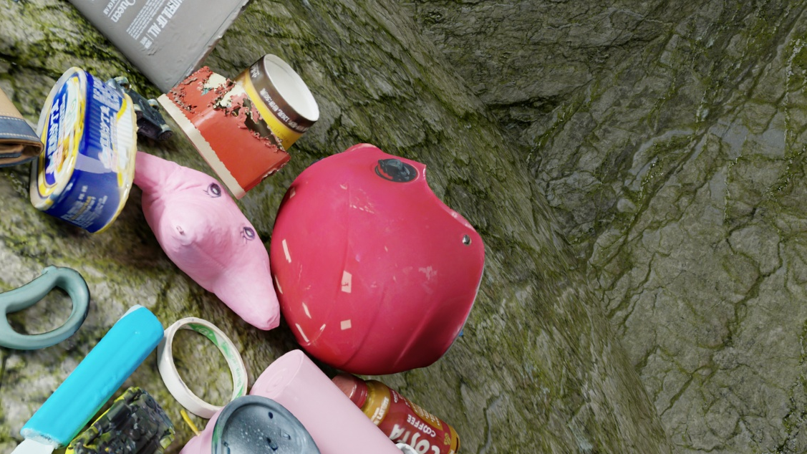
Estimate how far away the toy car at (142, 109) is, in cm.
64.1
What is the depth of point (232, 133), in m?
0.585
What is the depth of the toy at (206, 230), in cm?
57.6
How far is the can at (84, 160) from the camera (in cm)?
51.9
